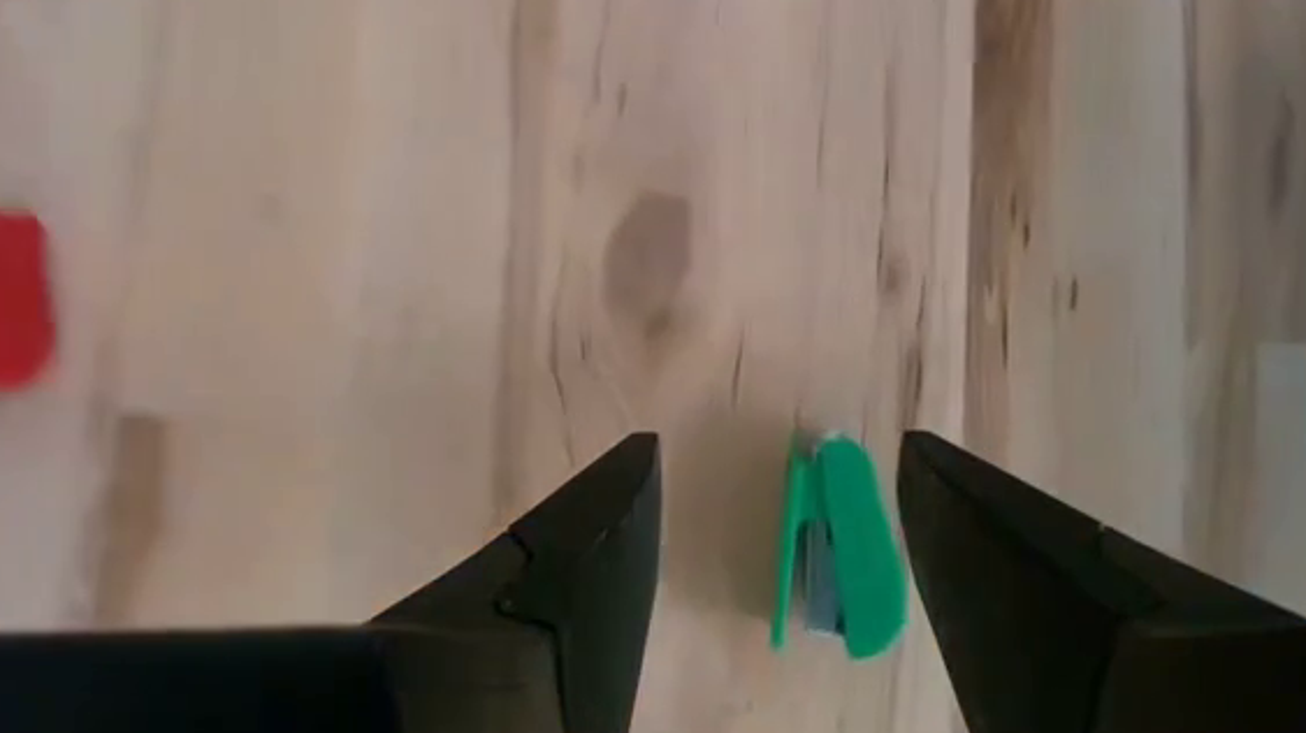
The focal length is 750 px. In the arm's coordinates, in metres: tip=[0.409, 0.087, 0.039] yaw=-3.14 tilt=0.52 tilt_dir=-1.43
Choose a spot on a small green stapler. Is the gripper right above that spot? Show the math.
Small green stapler: at (838, 576)
Spot straight below the gripper: (789, 459)
Gap right in the image: about 0.009 m
Gap up in the image: about -0.021 m
Image right, in the arm's axes = (cos(yaw), sin(yaw)) = (cos(-3.14), sin(-3.14)) = (-1.000, -0.002)
Image up, in the arm's axes = (-sin(yaw), cos(yaw)) = (0.002, -1.000)
Move = gap right * image right + gap up * image up = 0.009 * (-1.000, -0.002) + (-0.021) * (0.002, -1.000) = (-0.009, 0.021) m
Target = tip + move = (0.409, 0.087) + (-0.009, 0.021) = (0.400, 0.108) m
Distance to move = sqrt((-0.009)^2 + 0.021^2) = 0.023 m
Lined up (within 0.02 m)? 0.023 >= 0.02, so no
